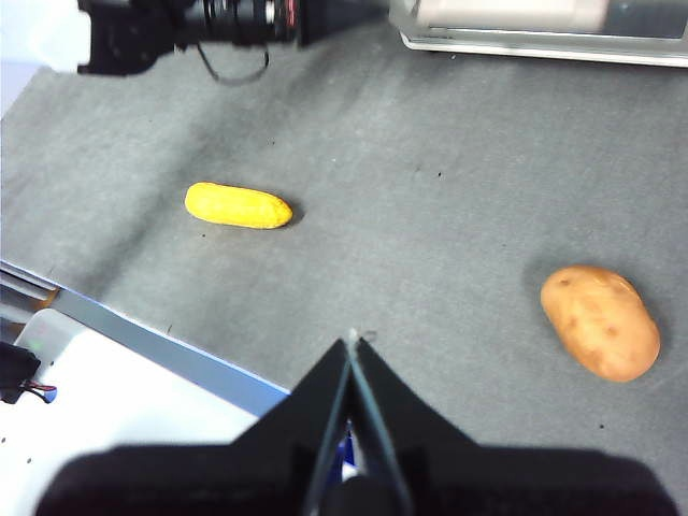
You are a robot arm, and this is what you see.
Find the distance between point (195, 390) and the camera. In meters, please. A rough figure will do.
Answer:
~0.49 meters
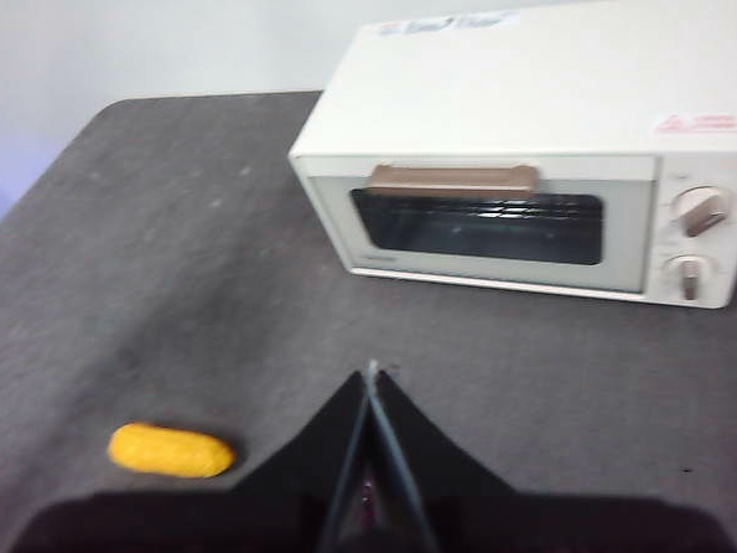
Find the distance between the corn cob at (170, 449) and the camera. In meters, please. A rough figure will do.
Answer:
~0.53 meters
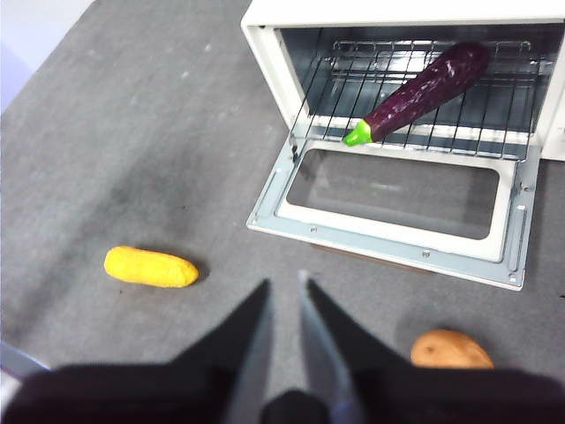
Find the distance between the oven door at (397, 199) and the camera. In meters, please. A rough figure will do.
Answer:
~0.48 meters
